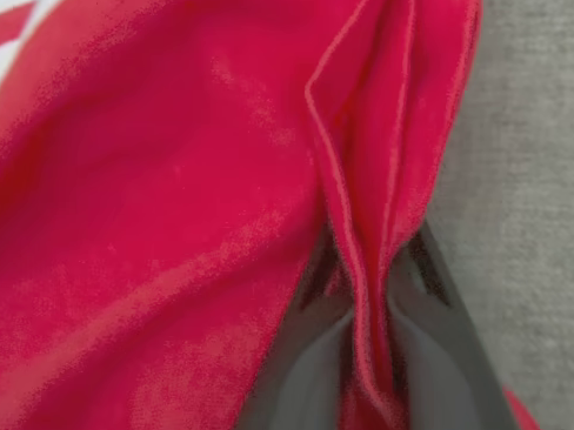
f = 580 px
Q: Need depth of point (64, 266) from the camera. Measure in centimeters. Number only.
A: 11.1
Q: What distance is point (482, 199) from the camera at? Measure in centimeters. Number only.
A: 9.2
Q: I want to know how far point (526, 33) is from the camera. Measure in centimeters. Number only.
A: 9.4
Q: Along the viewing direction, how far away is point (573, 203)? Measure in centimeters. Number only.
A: 8.7
